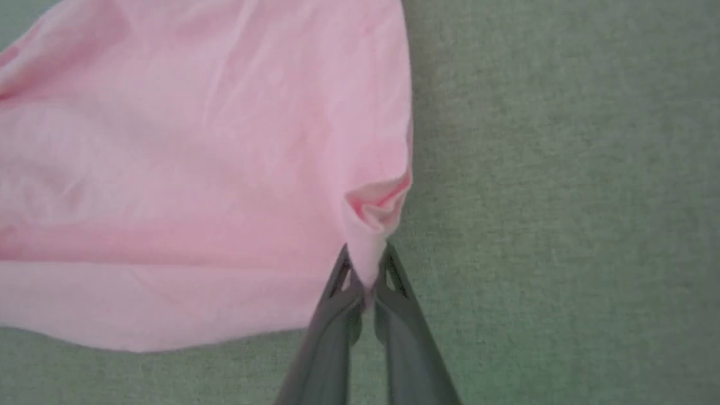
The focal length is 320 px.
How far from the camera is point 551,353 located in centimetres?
10.1

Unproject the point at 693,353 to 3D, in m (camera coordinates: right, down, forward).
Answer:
(0.104, 0.047, 0.090)

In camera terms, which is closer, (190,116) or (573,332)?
(573,332)

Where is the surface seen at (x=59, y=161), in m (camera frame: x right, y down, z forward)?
(-0.145, -0.020, 0.152)

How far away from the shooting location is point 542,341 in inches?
4.00

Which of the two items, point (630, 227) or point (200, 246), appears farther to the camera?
point (200, 246)

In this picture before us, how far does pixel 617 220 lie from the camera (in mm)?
100

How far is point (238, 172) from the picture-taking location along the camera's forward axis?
129 millimetres

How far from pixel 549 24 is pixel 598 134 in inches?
1.82

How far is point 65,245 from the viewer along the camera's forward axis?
0.485ft

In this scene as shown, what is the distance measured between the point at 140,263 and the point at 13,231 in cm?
8.0

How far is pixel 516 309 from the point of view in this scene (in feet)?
0.34

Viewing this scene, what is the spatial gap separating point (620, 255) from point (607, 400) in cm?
4.7

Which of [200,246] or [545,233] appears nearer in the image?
[545,233]

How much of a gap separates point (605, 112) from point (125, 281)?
0.20 m

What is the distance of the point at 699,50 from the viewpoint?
0.332 feet

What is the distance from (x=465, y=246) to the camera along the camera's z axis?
11.1 cm

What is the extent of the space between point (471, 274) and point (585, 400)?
53 mm

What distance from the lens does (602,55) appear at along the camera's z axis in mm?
109

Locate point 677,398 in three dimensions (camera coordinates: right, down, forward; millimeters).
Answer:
(99, 61, 89)

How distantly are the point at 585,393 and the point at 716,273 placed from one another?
55 millimetres
